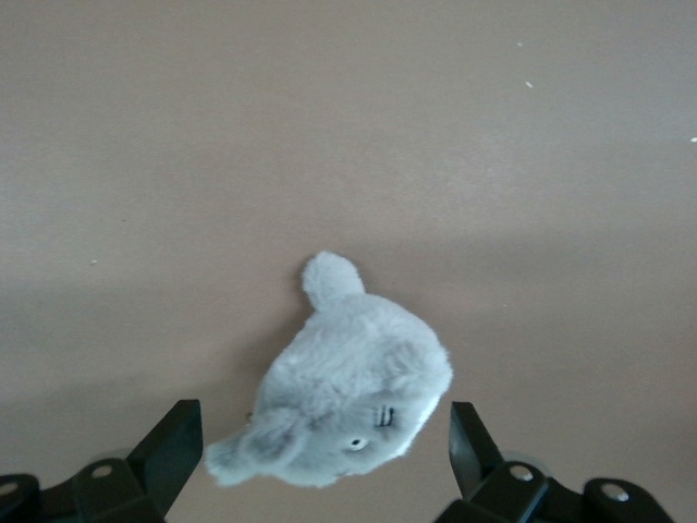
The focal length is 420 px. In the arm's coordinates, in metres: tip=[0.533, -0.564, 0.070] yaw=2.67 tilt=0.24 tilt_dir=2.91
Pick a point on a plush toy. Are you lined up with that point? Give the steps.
Plush toy: at (350, 392)
Going straight down, the gripper lands at: (325, 425)
Error right in the image ≈ 0.010 m
Error up in the image ≈ 0.014 m
Image right, in the arm's axes = (cos(yaw), sin(yaw)) = (cos(2.67), sin(2.67)) = (-0.891, 0.454)
Image up, in the arm's axes = (-sin(yaw), cos(yaw)) = (-0.454, -0.891)
Move = error right * image right + error up * image up = 0.010 * (-0.891, 0.454) + 0.014 * (-0.454, -0.891) = (-0.015, -0.008) m
Target = tip + move = (0.533, -0.564) + (-0.015, -0.008) = (0.518, -0.572) m
Distance to move = sqrt((-0.015)^2 + (-0.008)^2) = 0.017 m
Lined up (within 0.02 m)? 0.017 < 0.02, so yes
